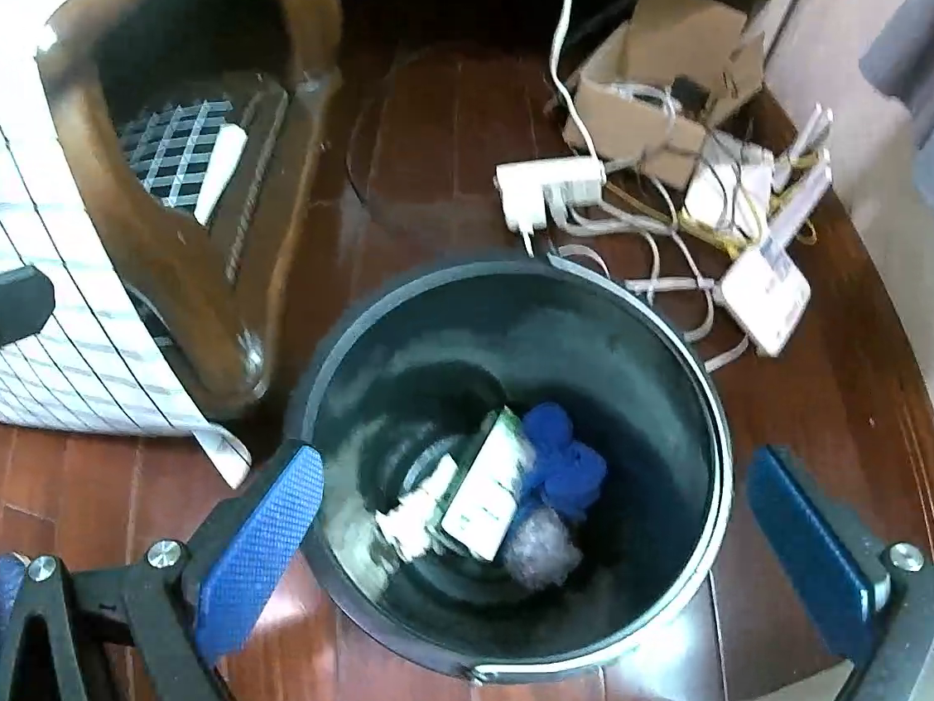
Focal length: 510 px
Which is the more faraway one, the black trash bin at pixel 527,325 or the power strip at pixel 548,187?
the power strip
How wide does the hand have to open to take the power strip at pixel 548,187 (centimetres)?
8.4 centimetres
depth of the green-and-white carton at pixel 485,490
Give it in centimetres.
40.9 centimetres
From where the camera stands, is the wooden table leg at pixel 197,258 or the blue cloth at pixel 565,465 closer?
the wooden table leg
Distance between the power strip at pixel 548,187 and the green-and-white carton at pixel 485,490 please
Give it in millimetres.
376 millimetres
